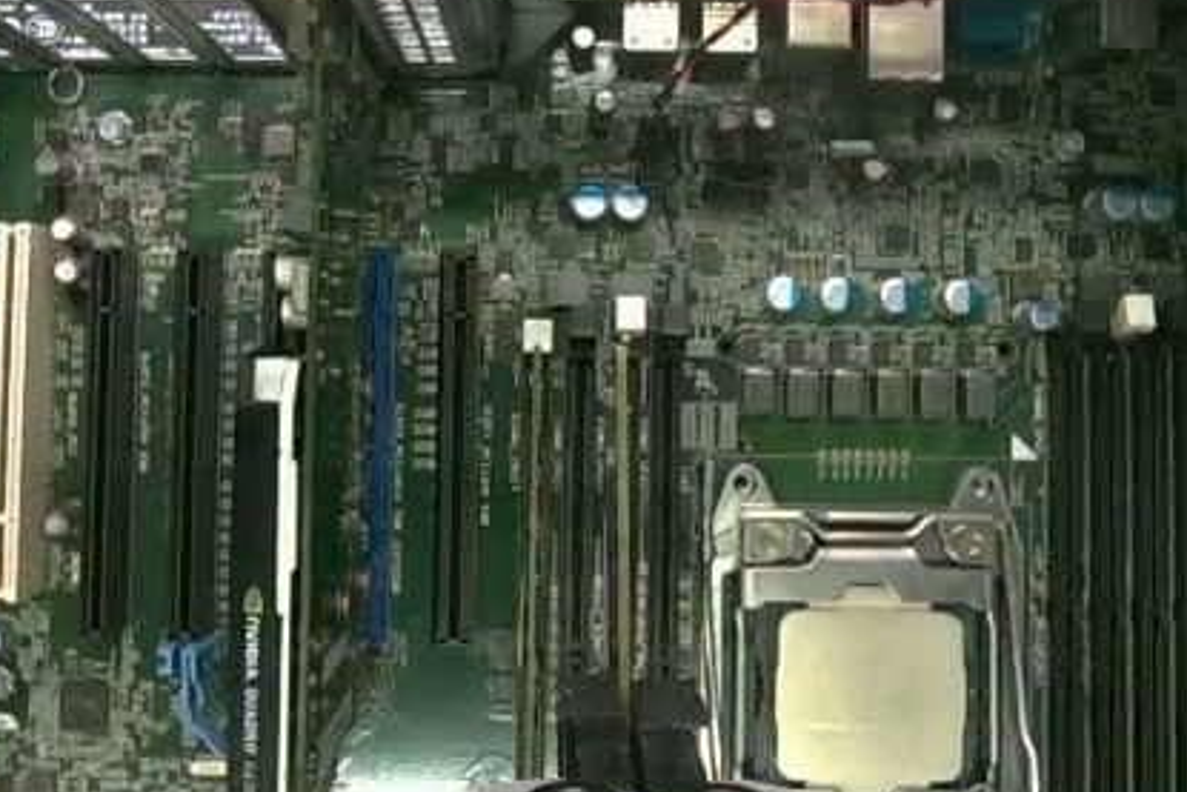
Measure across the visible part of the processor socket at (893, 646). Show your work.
Actual size ≈ 7.4 cm
Edges: (705, 656), (1022, 640)
Size in pixels = √((1022 − 705)² + (656 − 640)²) = 317 px
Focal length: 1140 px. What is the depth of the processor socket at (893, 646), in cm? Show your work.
Depth = focal length × actual size ÷ size in pixels = 1140 × 7.4 ÷ 317 = 26.6 cm
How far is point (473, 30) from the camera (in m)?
0.23
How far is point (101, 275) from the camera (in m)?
0.26
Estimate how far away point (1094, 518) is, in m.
0.27
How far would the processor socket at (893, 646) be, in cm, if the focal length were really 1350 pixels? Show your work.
Depth = focal length × actual size ÷ size in pixels = 1350 × 7.4 ÷ 317 = 31.5 cm
